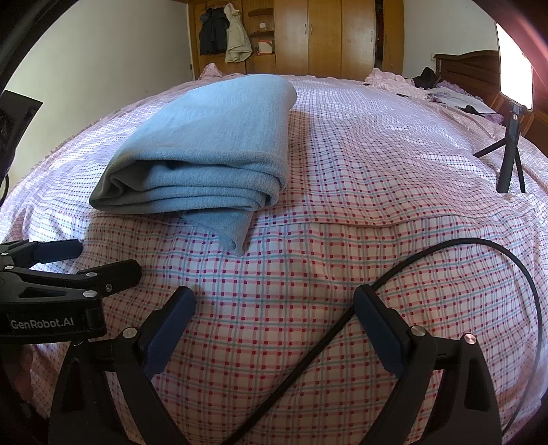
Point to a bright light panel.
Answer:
(515, 71)

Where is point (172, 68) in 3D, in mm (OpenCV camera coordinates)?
(-1453, -2344, 2126)

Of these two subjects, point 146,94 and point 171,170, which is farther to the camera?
point 146,94

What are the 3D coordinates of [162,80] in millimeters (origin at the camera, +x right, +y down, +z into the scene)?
(-1482, -2014, 2026)

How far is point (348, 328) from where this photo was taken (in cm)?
9.8

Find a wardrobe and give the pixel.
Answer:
[325,34]

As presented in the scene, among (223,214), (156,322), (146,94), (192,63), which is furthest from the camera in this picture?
(192,63)

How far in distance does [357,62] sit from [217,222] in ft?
9.099

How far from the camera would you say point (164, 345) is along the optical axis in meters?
0.064

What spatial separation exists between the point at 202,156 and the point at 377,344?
0.119m

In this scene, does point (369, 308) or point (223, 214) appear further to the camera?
point (223, 214)

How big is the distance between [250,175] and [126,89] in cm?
257.8

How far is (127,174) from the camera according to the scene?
0.307 ft

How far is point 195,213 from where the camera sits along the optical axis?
0.121 m

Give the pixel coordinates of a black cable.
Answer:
[438, 246]

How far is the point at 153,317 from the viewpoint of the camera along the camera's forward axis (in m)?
0.070

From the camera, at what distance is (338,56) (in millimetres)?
1778

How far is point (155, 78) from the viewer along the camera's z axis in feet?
6.128

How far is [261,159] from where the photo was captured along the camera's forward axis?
0.314 ft

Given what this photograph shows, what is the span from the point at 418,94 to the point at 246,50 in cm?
260.9
